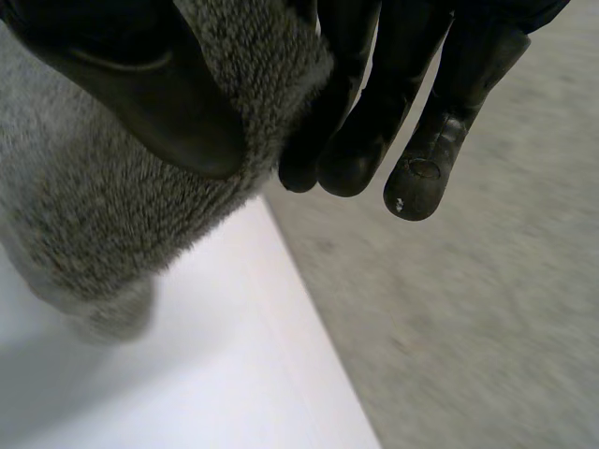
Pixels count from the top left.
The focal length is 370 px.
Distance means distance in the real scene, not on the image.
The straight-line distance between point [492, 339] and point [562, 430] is 15.1 cm.
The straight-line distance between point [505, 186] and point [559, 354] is 25.6 cm.
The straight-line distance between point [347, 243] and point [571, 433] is 42.4 cm.
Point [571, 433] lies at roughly 52.6 cm from the camera.
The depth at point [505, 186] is 55.9 cm.
